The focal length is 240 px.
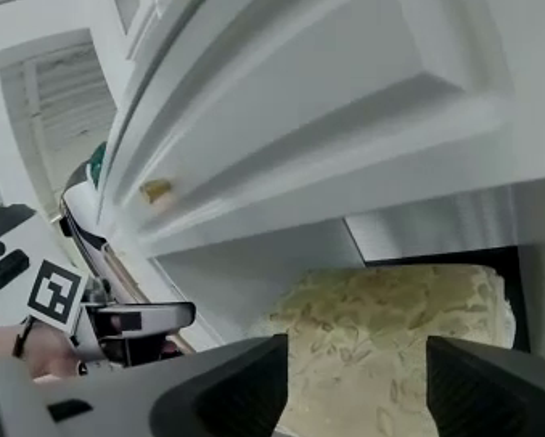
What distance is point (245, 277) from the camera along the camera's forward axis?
623 mm

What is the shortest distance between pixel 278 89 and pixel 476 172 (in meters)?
0.096

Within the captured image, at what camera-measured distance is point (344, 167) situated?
0.108 meters

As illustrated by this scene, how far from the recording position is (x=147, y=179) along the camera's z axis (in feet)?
0.871

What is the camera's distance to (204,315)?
533 millimetres

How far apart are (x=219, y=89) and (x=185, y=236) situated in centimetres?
17.7

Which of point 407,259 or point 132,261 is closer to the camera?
point 132,261

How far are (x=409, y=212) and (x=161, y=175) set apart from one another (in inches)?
29.09

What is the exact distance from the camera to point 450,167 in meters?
0.075

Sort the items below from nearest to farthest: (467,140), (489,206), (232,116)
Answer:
(467,140), (232,116), (489,206)

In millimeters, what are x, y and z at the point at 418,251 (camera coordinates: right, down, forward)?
(532, 125, 778)

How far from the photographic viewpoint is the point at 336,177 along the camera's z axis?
113mm

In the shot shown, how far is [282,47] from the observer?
0.099 metres

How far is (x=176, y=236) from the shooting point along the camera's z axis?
0.294m

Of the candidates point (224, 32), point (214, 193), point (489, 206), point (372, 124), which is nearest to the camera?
point (372, 124)

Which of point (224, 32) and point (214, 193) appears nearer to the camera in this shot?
point (224, 32)

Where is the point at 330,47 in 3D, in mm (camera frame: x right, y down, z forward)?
(19, -70, 86)

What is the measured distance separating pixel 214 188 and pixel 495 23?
0.614 feet

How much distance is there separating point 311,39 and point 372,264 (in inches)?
39.56

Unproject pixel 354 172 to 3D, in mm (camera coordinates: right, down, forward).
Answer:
(36, -21, 105)

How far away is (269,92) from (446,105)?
0.268 feet

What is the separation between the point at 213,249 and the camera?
1.887 feet

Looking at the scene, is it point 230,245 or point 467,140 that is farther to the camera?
point 230,245
